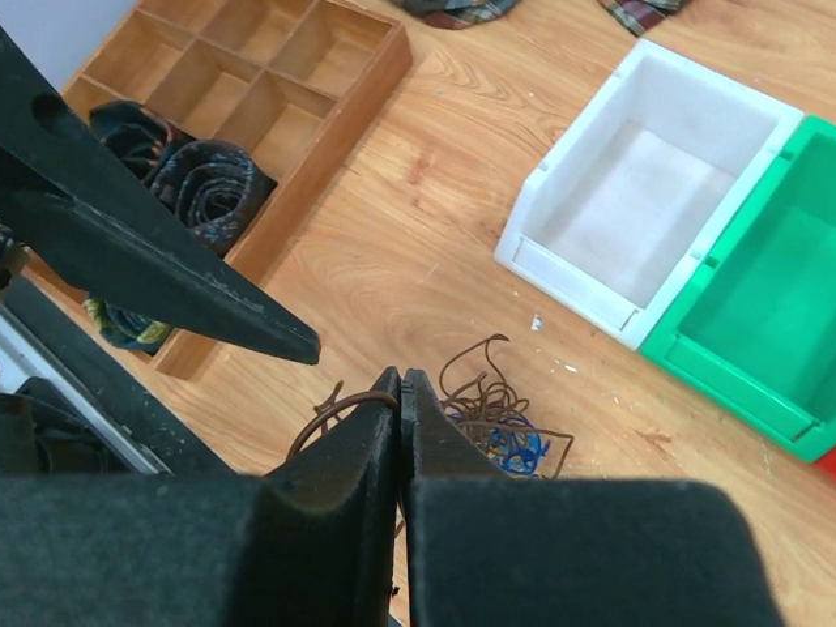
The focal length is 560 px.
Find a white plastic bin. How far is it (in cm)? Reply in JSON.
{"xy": [635, 190], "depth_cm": 44.2}
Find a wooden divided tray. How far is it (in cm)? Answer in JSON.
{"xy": [269, 75], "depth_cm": 48.4}
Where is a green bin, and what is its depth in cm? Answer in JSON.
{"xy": [805, 316], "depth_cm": 39.3}
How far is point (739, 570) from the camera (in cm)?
3.0
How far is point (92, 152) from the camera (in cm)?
11.8
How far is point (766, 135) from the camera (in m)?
0.38
